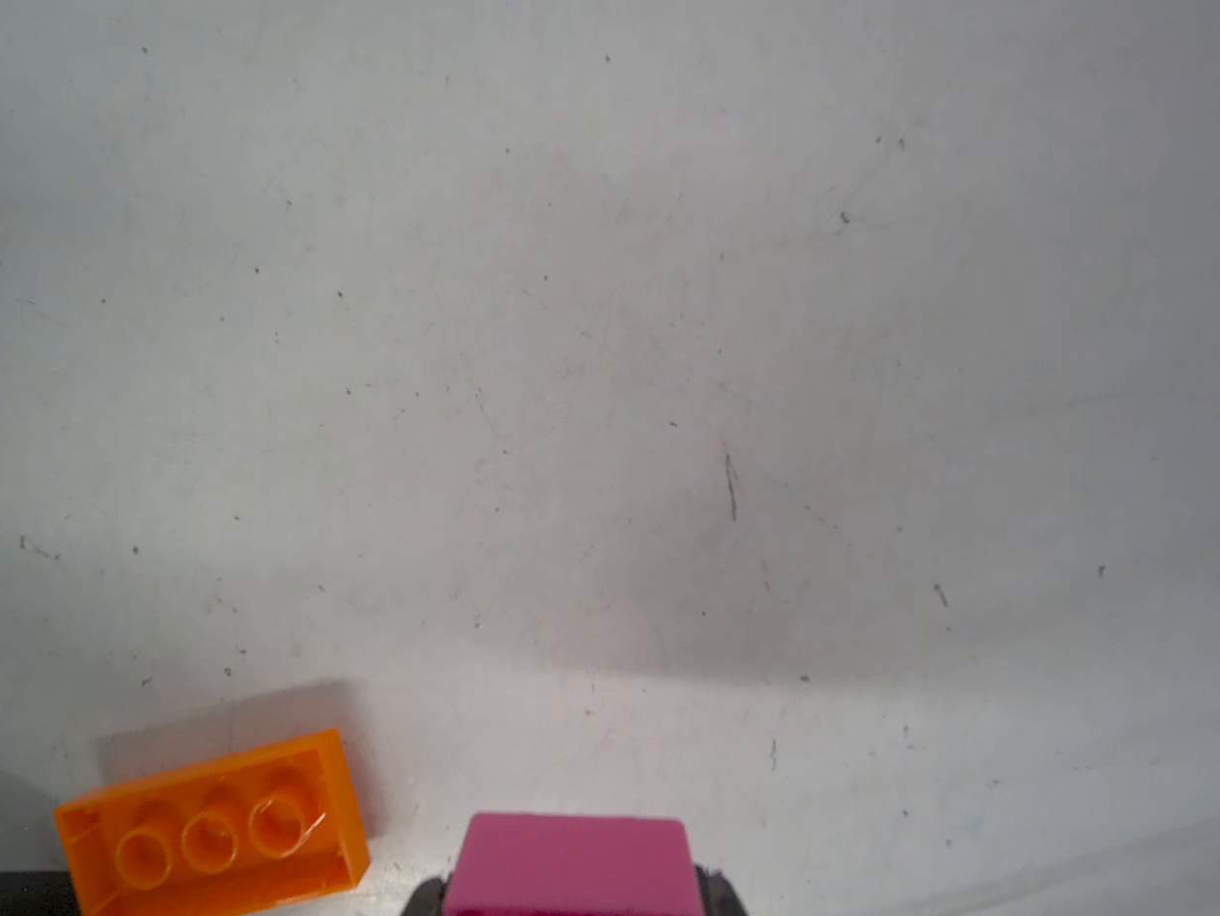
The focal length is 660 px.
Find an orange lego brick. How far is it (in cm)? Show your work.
Pixel: (218, 840)
Edges: (72, 876), (358, 805)
Size in pixels = √((358 - 72)² + (876 - 805)²) = 295 px
Actual size ≈ 6.4 cm
Distance from the camera = focal length × actual size / size in pixels = 660 × 6.4 / 295 = 14.3 cm
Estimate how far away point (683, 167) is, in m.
0.147
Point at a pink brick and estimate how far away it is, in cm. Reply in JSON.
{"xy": [570, 901], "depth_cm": 8.3}
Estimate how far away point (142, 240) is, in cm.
15.3
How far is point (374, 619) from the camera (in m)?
0.155
